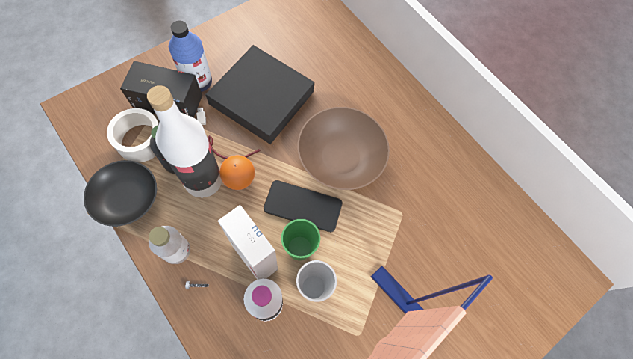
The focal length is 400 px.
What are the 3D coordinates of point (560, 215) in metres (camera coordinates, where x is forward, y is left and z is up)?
(0.800, -0.487, -0.071)

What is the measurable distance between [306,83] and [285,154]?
162 mm

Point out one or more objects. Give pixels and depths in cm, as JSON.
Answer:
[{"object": "bottle", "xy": [169, 244], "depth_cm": 66.2}, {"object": "bowl", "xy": [343, 148], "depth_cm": 85.2}, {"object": "box", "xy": [260, 93], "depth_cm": 84.8}]

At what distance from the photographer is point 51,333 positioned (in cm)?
141.6

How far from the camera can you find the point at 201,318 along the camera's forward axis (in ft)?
2.332

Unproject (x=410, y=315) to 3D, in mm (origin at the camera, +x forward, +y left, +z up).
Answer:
(550, -130, -186)

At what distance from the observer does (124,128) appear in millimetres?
823

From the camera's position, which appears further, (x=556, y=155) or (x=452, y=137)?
(x=452, y=137)

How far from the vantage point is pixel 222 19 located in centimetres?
96.5

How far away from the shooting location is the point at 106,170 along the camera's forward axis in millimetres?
779

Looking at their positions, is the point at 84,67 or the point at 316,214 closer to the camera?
the point at 316,214

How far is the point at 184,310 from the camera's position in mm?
714

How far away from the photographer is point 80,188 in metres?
1.619

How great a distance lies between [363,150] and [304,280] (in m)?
0.298

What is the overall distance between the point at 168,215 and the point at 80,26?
1629mm

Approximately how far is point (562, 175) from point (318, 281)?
1.617ft

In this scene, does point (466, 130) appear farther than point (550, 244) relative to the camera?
Yes

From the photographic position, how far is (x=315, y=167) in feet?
2.685
